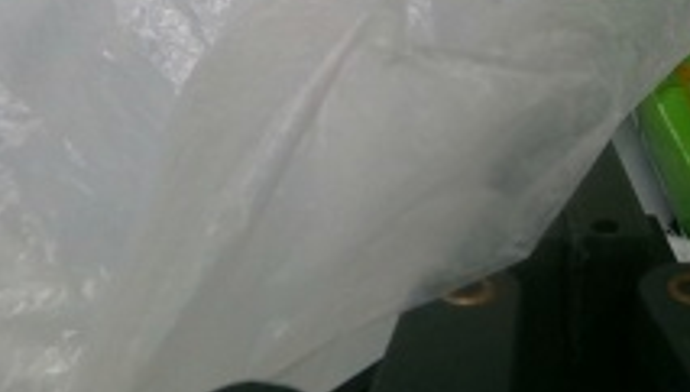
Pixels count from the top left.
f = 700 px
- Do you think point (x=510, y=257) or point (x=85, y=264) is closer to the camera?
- Point (x=510, y=257), by the look of it.
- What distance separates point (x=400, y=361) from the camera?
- 6.5 centimetres.
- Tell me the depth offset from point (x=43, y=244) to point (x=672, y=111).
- It's 2.3 centimetres farther away.
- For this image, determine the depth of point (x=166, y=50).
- Depth: 11.5 centimetres.
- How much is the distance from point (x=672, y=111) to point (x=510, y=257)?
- Around 6.5 centimetres.
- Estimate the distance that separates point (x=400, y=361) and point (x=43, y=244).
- About 5.8 centimetres apart.
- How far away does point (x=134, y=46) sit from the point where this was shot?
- About 11.4 centimetres from the camera.
